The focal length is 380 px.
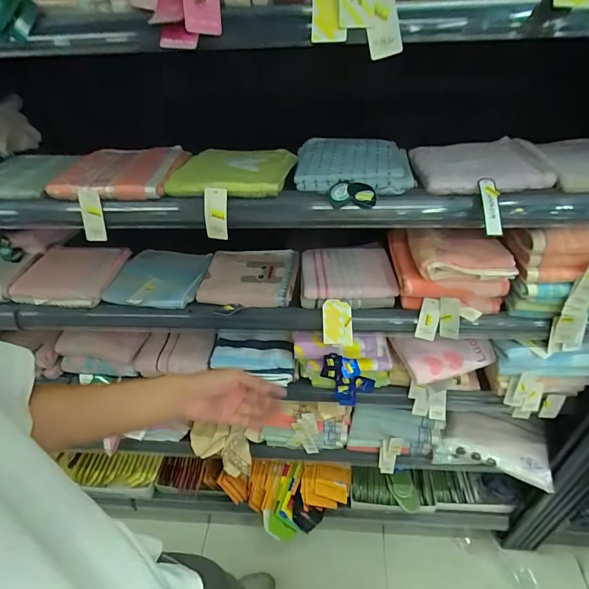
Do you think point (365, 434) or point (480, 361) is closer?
point (480, 361)

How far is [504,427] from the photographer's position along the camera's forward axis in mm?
1021

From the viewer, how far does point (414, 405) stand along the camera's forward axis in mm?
884

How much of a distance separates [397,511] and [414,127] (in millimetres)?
1156

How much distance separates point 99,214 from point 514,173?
0.648 meters

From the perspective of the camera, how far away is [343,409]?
97.9 centimetres

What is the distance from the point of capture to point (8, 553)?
0.227 metres

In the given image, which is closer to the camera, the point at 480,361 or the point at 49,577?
the point at 49,577

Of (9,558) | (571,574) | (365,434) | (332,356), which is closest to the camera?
(9,558)

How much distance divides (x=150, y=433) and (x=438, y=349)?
869mm

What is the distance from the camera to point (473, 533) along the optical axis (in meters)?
1.300

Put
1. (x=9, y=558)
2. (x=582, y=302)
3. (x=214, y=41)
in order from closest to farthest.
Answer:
(x=9, y=558)
(x=214, y=41)
(x=582, y=302)

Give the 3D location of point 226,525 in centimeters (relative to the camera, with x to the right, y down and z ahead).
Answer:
(-25.3, 85.6, 139.5)

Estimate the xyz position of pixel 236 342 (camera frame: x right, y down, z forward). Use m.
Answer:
(-0.138, 0.116, 0.897)

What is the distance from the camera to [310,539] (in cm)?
136.9

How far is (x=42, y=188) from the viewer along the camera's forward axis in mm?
614

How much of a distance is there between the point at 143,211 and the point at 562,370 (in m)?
0.838

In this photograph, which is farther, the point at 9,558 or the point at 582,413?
the point at 582,413

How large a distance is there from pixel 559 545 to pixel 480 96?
1.483 m

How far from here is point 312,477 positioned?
1226mm

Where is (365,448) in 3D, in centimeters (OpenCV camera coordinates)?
(20.4, 44.0, 106.6)

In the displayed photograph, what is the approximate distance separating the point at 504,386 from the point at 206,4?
2.740ft

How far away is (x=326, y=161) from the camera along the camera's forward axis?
24.30 inches
